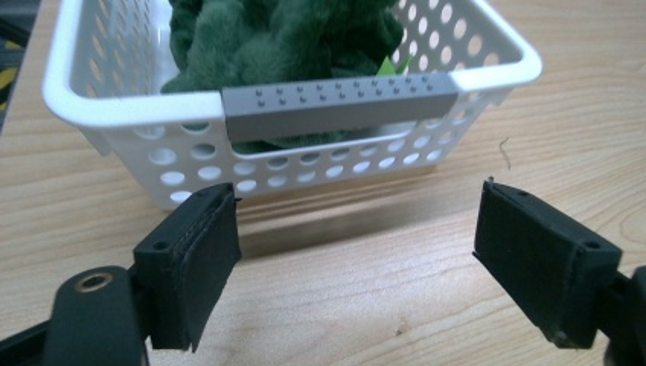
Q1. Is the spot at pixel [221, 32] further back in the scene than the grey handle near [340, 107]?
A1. yes

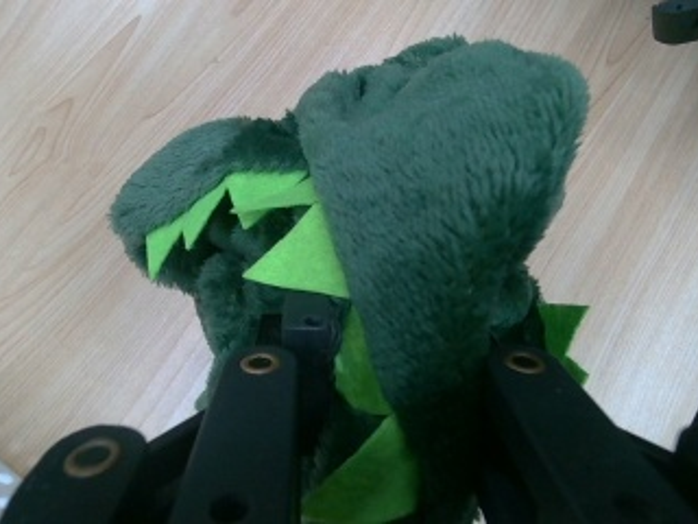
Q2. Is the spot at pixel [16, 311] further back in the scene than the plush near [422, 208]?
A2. yes

